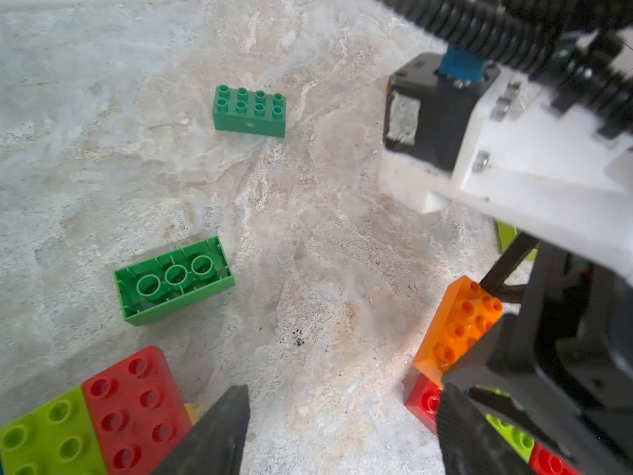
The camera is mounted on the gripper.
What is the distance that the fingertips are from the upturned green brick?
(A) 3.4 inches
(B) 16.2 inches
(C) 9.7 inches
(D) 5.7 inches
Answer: D
